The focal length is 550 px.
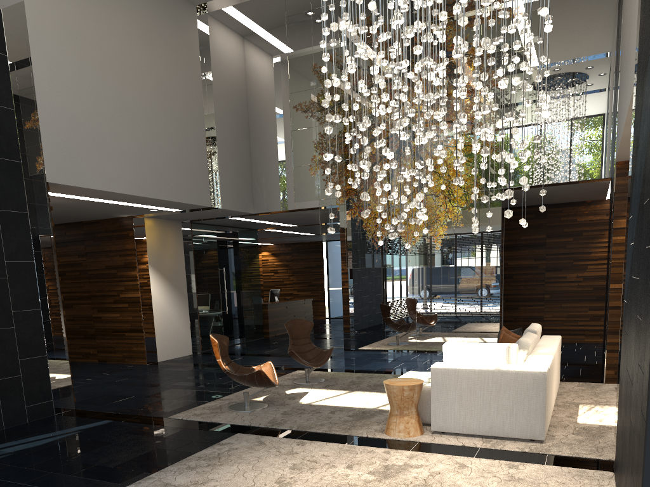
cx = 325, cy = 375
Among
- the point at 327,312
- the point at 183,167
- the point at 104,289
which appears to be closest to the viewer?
the point at 183,167

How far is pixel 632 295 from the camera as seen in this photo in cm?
318

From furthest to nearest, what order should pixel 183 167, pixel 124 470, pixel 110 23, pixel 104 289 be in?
pixel 104 289 → pixel 183 167 → pixel 110 23 → pixel 124 470

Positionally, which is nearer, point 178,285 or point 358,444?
point 358,444

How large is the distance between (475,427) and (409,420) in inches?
23.8

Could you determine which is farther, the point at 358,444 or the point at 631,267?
the point at 358,444

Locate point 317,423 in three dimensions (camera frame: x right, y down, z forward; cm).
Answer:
(-8, 52, 586)

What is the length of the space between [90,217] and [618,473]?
9.68 m

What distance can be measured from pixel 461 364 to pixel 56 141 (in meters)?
5.51

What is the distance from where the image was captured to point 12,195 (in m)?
6.17

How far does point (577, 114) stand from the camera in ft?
26.2

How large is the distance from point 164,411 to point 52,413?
139cm

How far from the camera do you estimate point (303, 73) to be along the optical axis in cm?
872

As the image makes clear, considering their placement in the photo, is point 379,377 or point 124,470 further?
point 379,377

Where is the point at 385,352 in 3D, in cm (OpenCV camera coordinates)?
(110, -40, 995)

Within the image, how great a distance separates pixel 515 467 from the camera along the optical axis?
4318 mm

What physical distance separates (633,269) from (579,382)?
4.59 m

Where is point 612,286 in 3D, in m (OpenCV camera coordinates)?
(3.67, -1.13, 6.99)

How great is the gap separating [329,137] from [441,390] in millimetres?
2686

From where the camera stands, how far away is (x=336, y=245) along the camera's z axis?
19714 millimetres

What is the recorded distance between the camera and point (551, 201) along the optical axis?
10659 mm

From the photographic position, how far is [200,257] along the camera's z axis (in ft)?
39.3

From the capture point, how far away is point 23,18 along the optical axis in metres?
6.20
